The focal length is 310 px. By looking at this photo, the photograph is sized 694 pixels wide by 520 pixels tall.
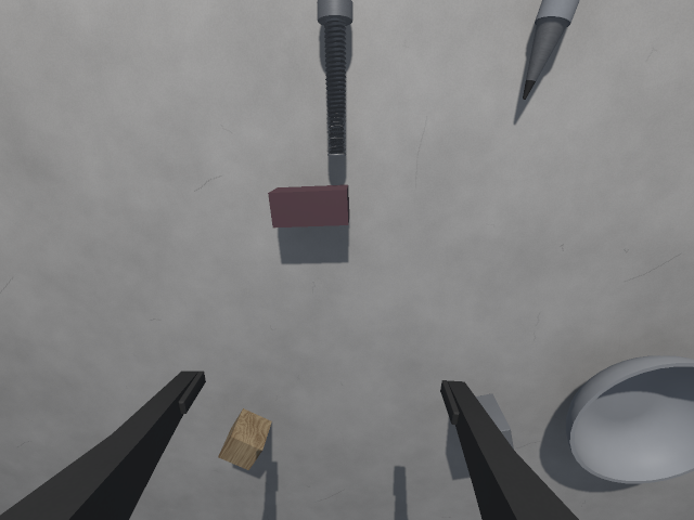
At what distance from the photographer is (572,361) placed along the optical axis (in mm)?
247

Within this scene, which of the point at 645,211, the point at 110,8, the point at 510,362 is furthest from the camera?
the point at 510,362

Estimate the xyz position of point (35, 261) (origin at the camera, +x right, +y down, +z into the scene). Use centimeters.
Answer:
(-23.5, 0.1, 23.7)

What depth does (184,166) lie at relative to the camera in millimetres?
206

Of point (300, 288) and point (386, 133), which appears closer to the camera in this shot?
point (386, 133)

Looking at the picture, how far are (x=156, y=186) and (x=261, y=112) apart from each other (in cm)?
8.9

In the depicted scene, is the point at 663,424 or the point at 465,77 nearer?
the point at 465,77

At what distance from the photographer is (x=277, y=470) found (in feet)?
1.016

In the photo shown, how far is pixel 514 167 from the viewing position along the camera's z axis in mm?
197

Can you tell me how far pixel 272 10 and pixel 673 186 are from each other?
263 millimetres

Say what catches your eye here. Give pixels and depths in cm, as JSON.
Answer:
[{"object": "block", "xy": [309, 206], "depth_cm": 19.0}, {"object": "bolt", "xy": [334, 36], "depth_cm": 16.4}, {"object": "bowl", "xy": [635, 420], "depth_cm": 26.1}]

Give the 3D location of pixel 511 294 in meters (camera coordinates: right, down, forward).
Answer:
(0.120, 0.025, 0.229)

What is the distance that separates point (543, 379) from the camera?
0.255 meters

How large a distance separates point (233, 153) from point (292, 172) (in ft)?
0.128

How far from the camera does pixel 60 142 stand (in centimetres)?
20.5

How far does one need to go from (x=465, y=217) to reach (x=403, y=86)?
90mm

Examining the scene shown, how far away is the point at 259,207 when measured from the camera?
0.703 ft

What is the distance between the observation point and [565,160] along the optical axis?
0.194 meters
